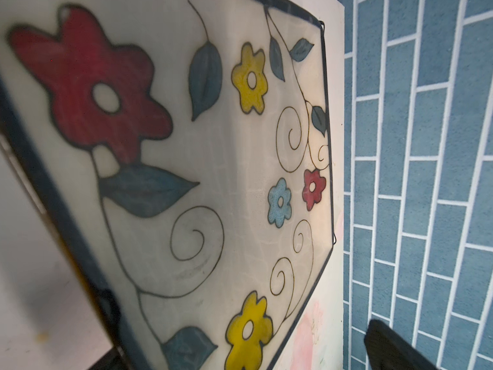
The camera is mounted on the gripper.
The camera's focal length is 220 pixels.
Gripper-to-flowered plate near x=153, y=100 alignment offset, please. Left 4.7 centimetres, then up 8.1 centimetres
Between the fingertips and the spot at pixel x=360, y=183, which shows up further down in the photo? The fingertips
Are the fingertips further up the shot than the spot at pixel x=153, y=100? No
